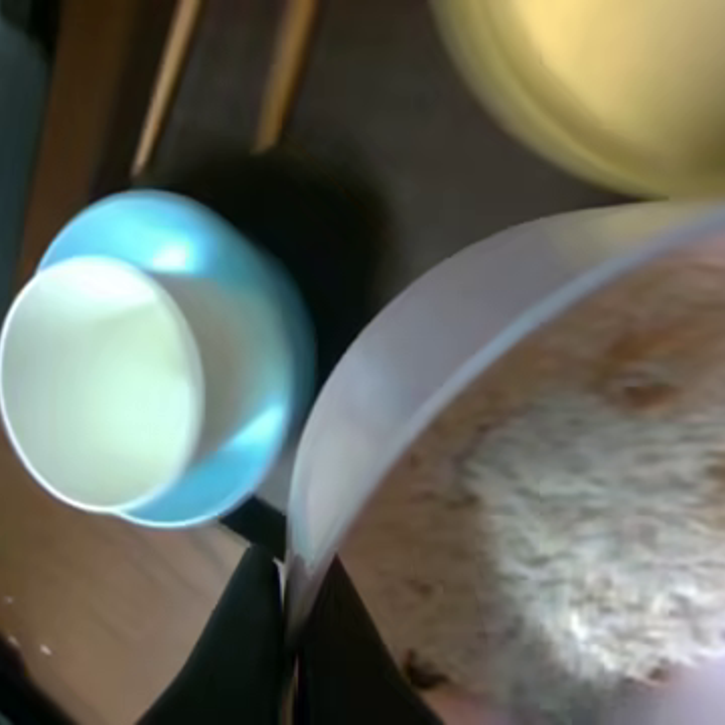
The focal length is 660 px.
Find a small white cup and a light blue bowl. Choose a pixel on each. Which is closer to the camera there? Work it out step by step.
Small white cup: pixel (101, 383), depth ≈ 18.6 cm
Light blue bowl: pixel (154, 230), depth ≈ 21.9 cm
Depths: 18.6 < 21.9
Closer to the camera: small white cup
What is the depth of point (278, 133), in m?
0.24
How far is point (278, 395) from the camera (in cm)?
20.2
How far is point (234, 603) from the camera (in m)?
0.08
